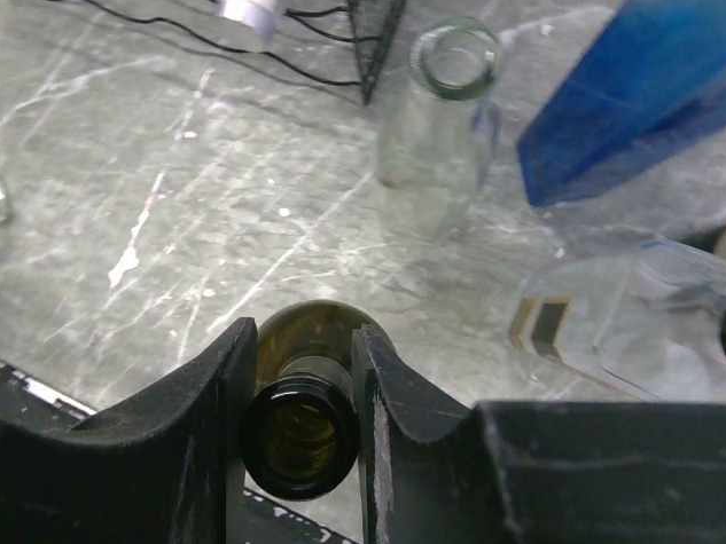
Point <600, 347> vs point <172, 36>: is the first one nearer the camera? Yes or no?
Yes
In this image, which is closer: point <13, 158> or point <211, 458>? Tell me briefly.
Point <211, 458>, it seems.
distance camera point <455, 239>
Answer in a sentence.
The camera is 414 millimeters from point <455, 239>.
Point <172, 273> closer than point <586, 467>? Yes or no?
No
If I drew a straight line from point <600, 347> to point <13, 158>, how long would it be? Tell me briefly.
Roughly 500 millimeters.
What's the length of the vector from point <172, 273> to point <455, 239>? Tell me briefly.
Just about 243 millimeters.
